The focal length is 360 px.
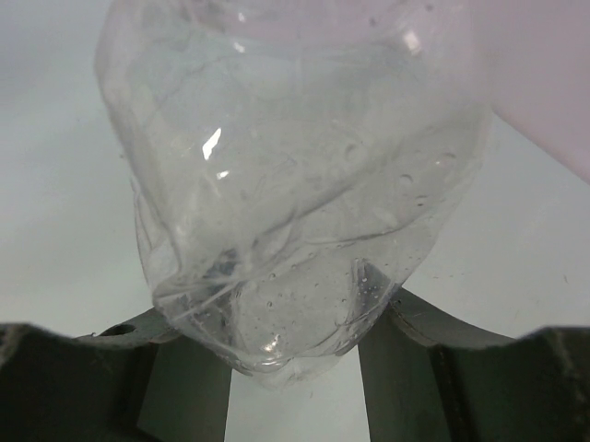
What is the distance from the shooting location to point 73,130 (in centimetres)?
40.8

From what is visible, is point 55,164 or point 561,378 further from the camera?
point 55,164

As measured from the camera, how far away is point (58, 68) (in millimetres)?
447

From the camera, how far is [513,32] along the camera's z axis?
483mm

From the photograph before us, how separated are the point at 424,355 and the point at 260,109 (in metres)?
0.474

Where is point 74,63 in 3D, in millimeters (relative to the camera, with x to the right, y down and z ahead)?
(-287, -204, 455)

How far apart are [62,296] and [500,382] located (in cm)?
37.1

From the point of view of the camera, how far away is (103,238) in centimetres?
35.6

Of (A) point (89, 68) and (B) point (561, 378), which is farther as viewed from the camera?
(A) point (89, 68)

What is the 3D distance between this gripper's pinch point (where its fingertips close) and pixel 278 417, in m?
0.218

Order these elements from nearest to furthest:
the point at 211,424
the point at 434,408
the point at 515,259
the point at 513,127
the point at 434,408
the point at 211,424
the point at 515,259
the point at 513,127

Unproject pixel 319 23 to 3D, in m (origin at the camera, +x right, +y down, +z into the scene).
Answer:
(0.032, -0.316, 0.565)

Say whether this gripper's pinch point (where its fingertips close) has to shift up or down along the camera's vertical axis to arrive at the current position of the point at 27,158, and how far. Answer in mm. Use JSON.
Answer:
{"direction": "up", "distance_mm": 86}

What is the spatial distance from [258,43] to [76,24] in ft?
0.815

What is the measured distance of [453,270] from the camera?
1.339ft

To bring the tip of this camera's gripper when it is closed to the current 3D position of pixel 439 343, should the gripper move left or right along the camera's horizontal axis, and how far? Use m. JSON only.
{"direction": "right", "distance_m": 0.025}

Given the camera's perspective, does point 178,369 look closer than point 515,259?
Yes

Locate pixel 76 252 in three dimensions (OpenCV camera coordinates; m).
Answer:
(-0.214, 0.028, 0.344)

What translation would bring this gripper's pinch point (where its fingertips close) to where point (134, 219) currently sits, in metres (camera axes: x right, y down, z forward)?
(-0.169, -0.021, 0.221)

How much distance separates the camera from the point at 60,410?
41 millimetres

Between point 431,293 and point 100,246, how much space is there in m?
0.346

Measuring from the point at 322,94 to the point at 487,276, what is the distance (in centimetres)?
33.2

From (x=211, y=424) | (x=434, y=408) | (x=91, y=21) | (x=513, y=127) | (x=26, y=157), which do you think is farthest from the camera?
(x=513, y=127)

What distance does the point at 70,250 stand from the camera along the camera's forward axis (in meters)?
0.344

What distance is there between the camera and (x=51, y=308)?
0.317 meters

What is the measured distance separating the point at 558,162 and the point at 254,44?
0.478m

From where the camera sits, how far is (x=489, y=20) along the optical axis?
497 millimetres
